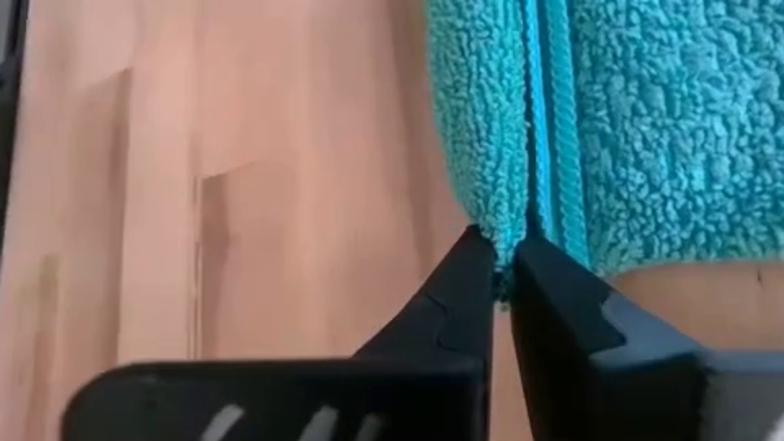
Question: Where does the teal-blue microfiber towel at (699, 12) lie vertically with respect to the gripper's line of approach, according to the wrist camera in centimetres? Return JSON. Use signs: + is down.
Answer: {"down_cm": -4.6}

Question: Which way should the end effector shift to line up with the teal-blue microfiber towel, left or right? Return JSON.
Answer: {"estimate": "right"}

Question: How far ahead of your fingertips is the teal-blue microfiber towel, counting only the way the gripper faces in centimetres? Return JSON.
Answer: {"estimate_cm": 1.2}

